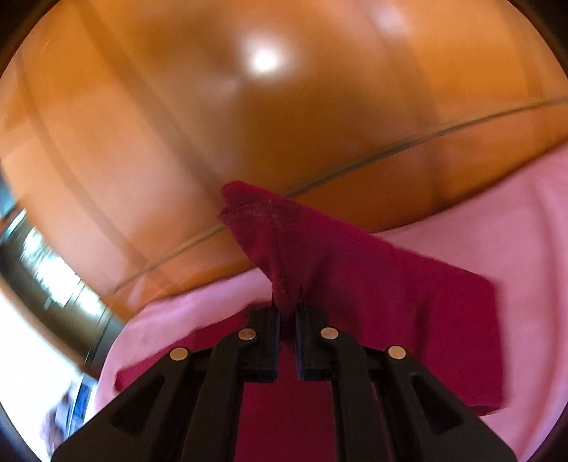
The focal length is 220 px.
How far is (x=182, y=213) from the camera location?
0.414m

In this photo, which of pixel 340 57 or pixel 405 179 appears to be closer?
pixel 340 57

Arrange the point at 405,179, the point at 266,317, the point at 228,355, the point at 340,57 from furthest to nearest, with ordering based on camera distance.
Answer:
1. the point at 405,179
2. the point at 340,57
3. the point at 266,317
4. the point at 228,355

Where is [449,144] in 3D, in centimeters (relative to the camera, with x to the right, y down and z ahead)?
(27.5, -14.9, 25.9)

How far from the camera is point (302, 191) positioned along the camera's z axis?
35.6 cm

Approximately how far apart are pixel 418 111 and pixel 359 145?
0.114 metres

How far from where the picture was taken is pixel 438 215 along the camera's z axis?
0.904ft

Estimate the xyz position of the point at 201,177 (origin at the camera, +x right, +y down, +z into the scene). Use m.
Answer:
(-0.143, -0.102, 0.359)

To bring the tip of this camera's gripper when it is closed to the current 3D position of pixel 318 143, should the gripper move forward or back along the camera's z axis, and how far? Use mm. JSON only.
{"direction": "forward", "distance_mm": 173}

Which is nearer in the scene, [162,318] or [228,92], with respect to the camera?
[228,92]

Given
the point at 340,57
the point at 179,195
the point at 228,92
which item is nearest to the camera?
the point at 340,57

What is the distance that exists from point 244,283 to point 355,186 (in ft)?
0.909

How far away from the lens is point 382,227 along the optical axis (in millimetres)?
381

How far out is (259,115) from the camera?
282mm

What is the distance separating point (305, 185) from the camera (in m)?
0.349

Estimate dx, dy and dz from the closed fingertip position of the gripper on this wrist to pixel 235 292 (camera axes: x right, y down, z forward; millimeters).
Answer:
(-95, 78, 294)

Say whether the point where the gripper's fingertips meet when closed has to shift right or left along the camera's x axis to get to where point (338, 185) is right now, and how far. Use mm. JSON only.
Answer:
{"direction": "right", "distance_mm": 90}

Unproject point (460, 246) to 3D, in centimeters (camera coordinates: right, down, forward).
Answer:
(23.6, 1.4, 21.9)

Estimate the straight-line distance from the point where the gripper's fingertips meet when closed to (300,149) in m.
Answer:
0.248

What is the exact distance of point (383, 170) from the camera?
0.314 m

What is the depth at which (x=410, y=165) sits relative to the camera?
300mm

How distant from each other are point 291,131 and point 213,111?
0.405ft

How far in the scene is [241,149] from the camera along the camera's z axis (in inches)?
12.61

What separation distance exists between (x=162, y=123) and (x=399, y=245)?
422 mm

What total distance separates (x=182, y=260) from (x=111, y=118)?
0.373 meters

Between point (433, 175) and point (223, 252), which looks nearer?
point (433, 175)

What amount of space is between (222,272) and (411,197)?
0.444 metres
